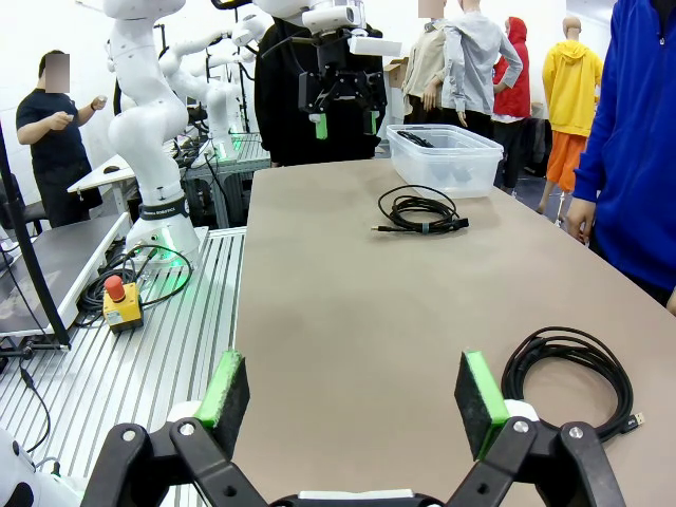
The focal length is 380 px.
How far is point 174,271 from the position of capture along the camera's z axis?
0.877 m

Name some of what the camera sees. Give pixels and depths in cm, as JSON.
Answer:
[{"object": "ribbed metal platform", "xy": [160, 349], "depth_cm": 63.3}, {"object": "emergency-stop button", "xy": [117, 292], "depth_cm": 64.9}]

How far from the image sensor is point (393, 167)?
3.438 ft

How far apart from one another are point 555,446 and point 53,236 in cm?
138.4

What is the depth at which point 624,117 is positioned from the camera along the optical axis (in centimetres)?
57.0

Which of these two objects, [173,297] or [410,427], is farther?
[173,297]

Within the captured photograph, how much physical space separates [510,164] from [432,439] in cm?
353.3

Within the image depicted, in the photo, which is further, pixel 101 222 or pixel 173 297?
pixel 101 222

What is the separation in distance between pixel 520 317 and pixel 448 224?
0.257 metres

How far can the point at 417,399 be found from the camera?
0.342m

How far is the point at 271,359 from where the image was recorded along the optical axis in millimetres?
401

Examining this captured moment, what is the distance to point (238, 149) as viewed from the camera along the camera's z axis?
2.173 metres

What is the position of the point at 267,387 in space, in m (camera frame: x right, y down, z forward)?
(-0.074, 0.123, 0.365)

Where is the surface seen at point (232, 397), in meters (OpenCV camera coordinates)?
(-0.037, 0.046, 0.122)

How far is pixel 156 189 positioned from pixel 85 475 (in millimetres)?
668

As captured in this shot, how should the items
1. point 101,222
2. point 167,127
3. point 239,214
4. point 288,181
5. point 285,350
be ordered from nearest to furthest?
1. point 285,350
2. point 167,127
3. point 288,181
4. point 101,222
5. point 239,214

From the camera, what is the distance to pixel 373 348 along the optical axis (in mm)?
411

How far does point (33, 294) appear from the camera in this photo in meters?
0.698
